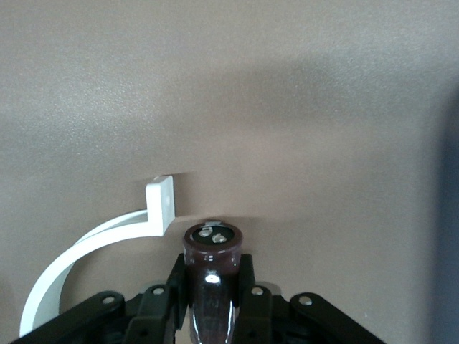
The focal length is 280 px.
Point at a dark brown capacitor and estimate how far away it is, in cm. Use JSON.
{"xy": [212, 243], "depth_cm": 13.4}
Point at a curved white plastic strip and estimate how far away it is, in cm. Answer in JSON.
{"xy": [150, 222], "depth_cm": 13.1}
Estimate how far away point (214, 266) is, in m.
0.130
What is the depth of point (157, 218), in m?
0.131
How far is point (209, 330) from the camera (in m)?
0.139
